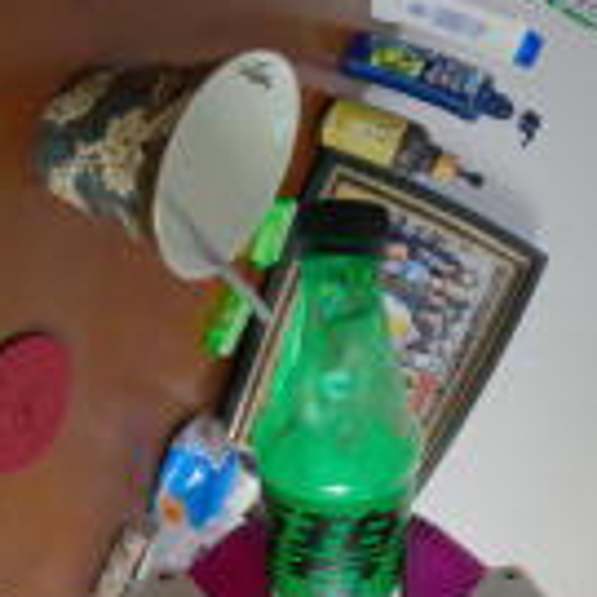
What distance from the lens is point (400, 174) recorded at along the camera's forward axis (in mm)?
480

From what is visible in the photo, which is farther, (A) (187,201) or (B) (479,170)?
(B) (479,170)

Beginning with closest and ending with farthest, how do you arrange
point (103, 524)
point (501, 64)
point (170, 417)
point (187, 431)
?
point (103, 524) → point (170, 417) → point (187, 431) → point (501, 64)

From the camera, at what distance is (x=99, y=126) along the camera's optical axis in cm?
11.1

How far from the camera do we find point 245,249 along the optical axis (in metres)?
0.430

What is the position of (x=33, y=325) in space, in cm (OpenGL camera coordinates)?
(-14.6, -0.7, -17.4)

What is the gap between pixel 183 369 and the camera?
398 mm

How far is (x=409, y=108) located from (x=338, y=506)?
2.006 feet

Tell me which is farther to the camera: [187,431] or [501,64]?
[501,64]

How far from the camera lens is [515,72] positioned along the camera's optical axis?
492mm

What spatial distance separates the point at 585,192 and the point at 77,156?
0.675 meters

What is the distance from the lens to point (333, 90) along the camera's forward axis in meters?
0.437

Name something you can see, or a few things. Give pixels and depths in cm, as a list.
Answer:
- white cup [232, 152]: 17.8 cm
- green plastic bottle [338, 440]: 9.3 cm
- red round coaster [24, 400]: 17.6 cm
- brown table [19, 271]: 15.3 cm
- small dark bottle [395, 139]: 40.6 cm

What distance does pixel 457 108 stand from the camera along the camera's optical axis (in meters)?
0.384

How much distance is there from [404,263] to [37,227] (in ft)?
1.484

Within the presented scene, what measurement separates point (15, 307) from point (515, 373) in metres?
0.656

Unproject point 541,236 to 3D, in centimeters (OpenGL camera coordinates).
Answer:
(37.9, 11.5, -52.4)

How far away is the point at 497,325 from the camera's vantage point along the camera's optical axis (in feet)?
1.661
